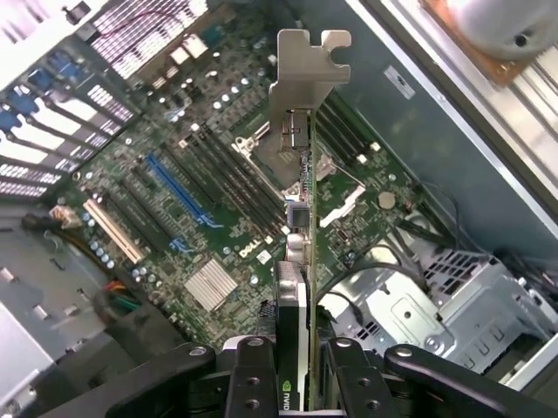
<question>For the pale metal bracket at <309, 64> and the small silver heatsink at <211, 282>, whose distance to the camera is larger?</question>
<answer>The small silver heatsink</answer>
<question>Would the small silver heatsink at <211, 282> go between two walls 2.2 inches apart? (yes/no)</question>
<answer>Yes</answer>
<question>Estimate depth: the motherboard at <201, 201>. Report lengths in inches.</question>
<answer>~15.1 inches</answer>
